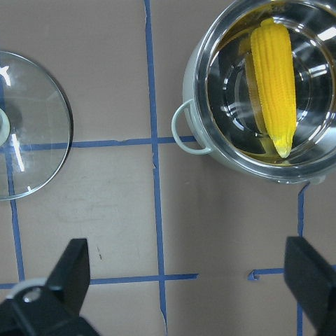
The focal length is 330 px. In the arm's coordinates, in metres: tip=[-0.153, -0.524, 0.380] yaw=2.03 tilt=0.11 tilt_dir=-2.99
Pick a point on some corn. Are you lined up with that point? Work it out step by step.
Corn: at (273, 83)
Going straight down, the gripper lands at: (167, 167)
Offset right in the image ~ 0.140 m
Offset up in the image ~ 0.118 m
Image right, in the arm's axes = (cos(yaw), sin(yaw)) = (cos(2.03), sin(2.03)) = (-0.443, 0.896)
Image up, in the arm's axes = (-sin(yaw), cos(yaw)) = (-0.896, -0.443)
Move = offset right * image right + offset up * image up = 0.140 * (-0.443, 0.896) + 0.118 * (-0.896, -0.443) = (-0.168, 0.073) m
Target = tip + move = (-0.153, -0.524) + (-0.168, 0.073) = (-0.321, -0.451) m
Distance to move = sqrt((-0.168)**2 + 0.073**2) = 0.183 m
Lined up (within 0.02 m)? 0.183 >= 0.02, so no
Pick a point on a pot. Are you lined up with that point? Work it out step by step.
Pot: at (202, 126)
Going straight down, the gripper lands at: (167, 167)
Offset right in the image ~ 0.039 m
Offset up in the image ~ 0.062 m
Image right, in the arm's axes = (cos(yaw), sin(yaw)) = (cos(2.03), sin(2.03)) = (-0.443, 0.896)
Image up, in the arm's axes = (-sin(yaw), cos(yaw)) = (-0.896, -0.443)
Move = offset right * image right + offset up * image up = 0.039 * (-0.443, 0.896) + 0.062 * (-0.896, -0.443) = (-0.073, 0.007) m
Target = tip + move = (-0.153, -0.524) + (-0.073, 0.007) = (-0.226, -0.517) m
Distance to move = sqrt((-0.073)**2 + 0.007**2) = 0.073 m
Lined up (within 0.02 m)? 0.073 >= 0.02, so no
